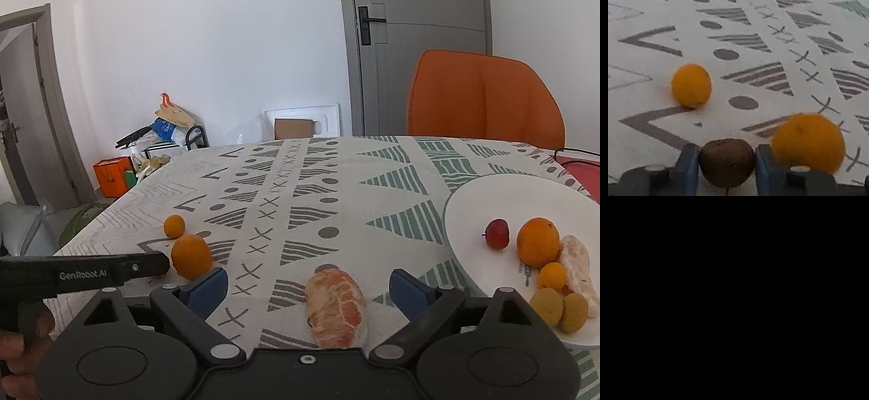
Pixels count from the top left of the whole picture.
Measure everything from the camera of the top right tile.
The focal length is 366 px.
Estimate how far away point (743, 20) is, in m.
0.32
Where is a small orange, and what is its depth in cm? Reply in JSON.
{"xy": [691, 84], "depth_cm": 20.2}
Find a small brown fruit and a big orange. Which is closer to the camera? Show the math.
Small brown fruit: pixel (726, 161), depth ≈ 13.6 cm
Big orange: pixel (808, 142), depth ≈ 16.1 cm
Depths: 13.6 < 16.1
Answer: small brown fruit
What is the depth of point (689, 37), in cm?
26.9
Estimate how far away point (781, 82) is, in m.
0.25
